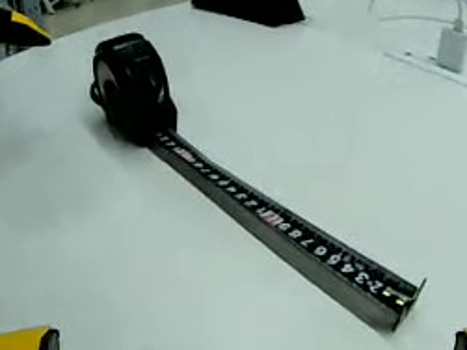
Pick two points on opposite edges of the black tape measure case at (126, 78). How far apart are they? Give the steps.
Physical size ≈ 9.6 cm
Opposite edges: (115, 36), (145, 144)
Apparent size = √((145 - 115)² + (144 - 36)²) = 112 px
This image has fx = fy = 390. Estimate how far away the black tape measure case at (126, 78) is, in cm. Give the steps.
Distance = focal length × physical size / apparent size = 390 × 9.6 / 112 = 33.4 cm
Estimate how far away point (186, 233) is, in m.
0.245
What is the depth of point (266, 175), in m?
0.294
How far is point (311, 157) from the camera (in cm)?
31.2
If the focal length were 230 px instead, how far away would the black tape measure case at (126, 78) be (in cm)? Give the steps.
Distance = focal length × physical size / apparent size = 230 × 9.6 / 112 = 19.7 cm
